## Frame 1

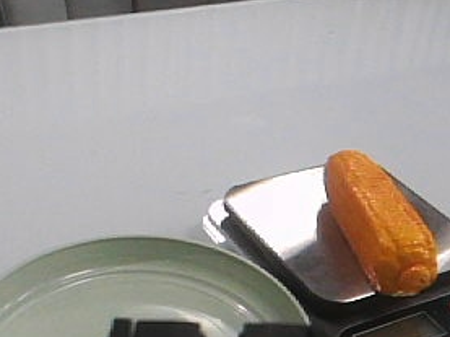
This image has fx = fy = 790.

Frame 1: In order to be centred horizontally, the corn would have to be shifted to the left.
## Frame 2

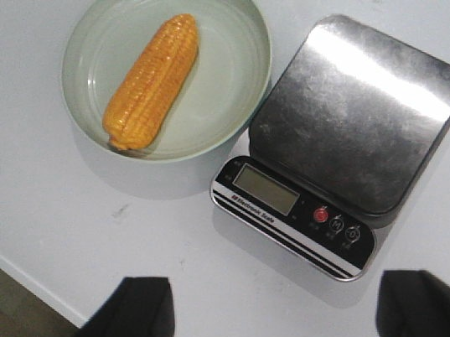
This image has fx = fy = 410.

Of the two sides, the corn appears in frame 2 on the left.
